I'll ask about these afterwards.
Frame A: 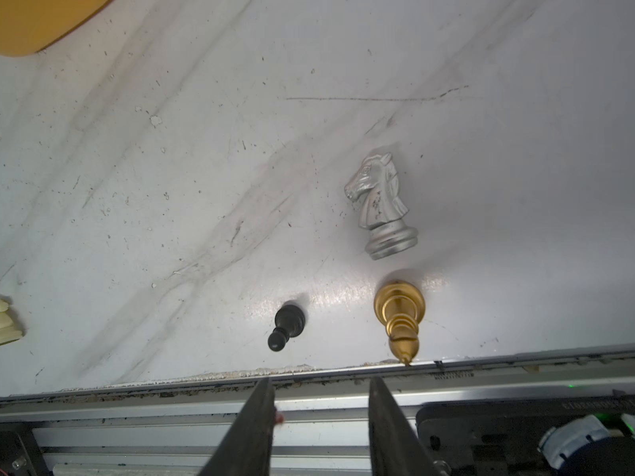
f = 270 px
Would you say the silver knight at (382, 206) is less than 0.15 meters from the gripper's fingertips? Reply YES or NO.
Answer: YES
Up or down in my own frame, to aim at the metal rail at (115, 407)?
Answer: down
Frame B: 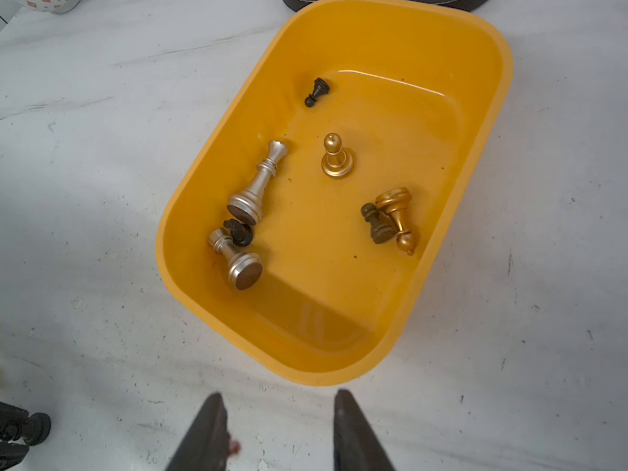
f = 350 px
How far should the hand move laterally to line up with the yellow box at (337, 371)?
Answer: right: 0.029 meters
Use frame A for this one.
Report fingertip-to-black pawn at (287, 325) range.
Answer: 0.082 meters
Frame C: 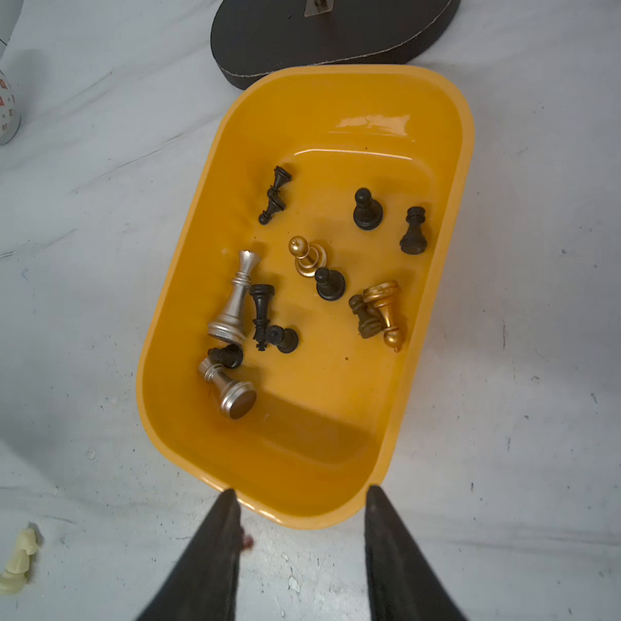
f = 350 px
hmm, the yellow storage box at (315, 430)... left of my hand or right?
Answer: right
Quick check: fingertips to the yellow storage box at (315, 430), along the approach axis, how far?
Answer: 0.117 meters
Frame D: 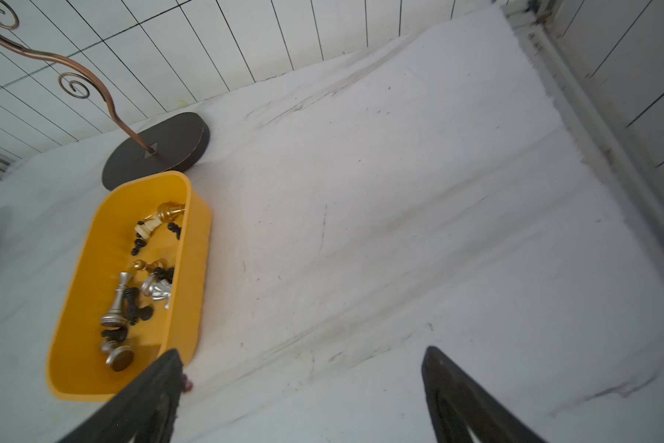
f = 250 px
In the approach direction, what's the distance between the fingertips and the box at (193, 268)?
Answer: 0.177 meters
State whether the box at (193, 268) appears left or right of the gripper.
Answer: left
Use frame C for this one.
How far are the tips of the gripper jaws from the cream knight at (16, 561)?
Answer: 0.346 meters
